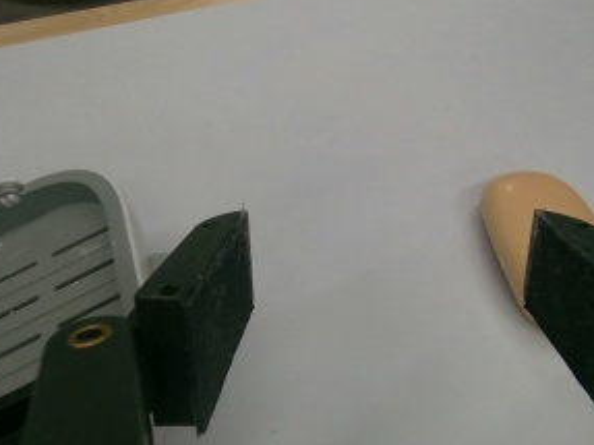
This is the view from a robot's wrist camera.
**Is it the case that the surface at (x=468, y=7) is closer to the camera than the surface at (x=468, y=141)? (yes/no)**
no

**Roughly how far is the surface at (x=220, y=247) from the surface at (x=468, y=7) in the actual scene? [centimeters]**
40.2 cm

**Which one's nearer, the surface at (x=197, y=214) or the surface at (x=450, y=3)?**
the surface at (x=197, y=214)

